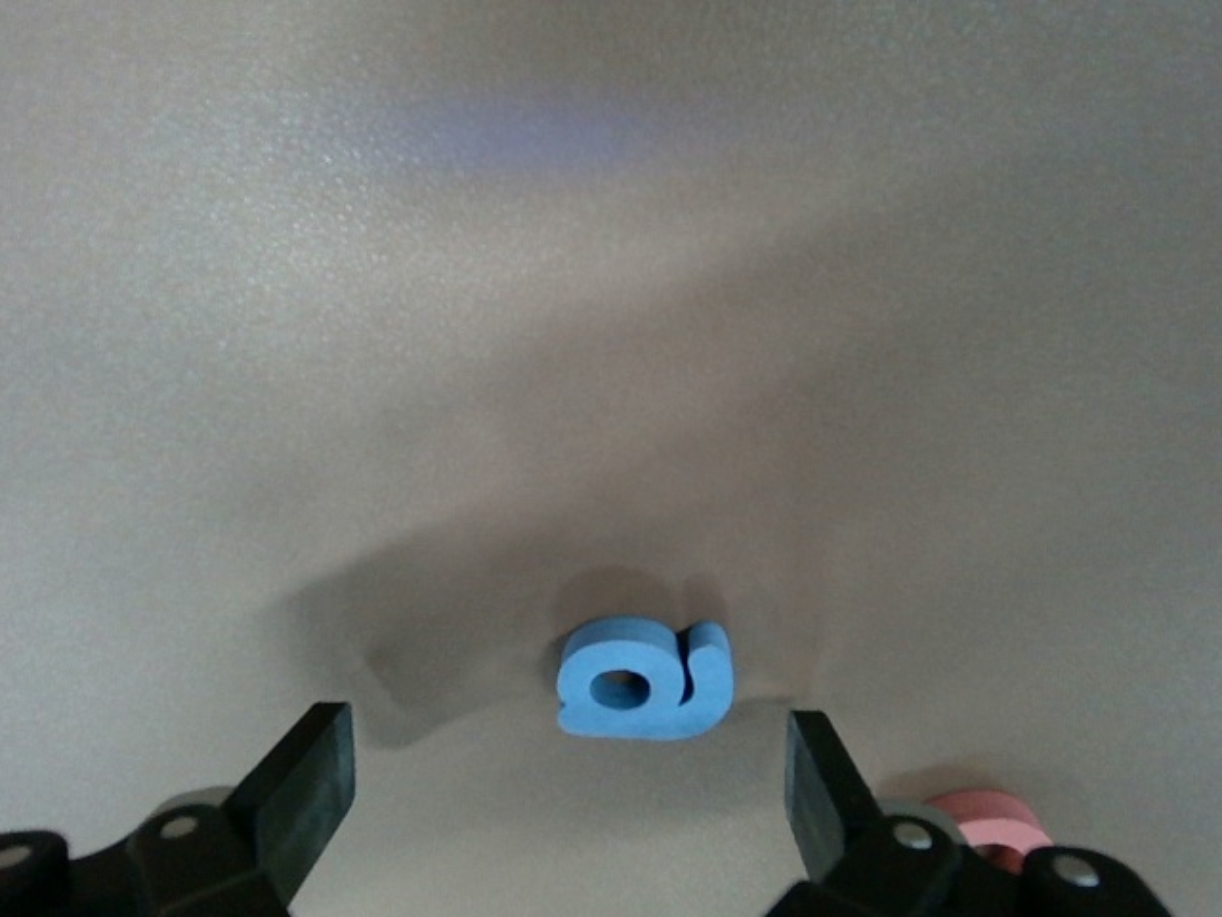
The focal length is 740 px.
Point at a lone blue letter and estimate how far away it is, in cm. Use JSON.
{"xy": [648, 682], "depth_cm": 14.3}
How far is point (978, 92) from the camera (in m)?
0.103
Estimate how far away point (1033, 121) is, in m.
0.104
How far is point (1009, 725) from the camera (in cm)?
15.1
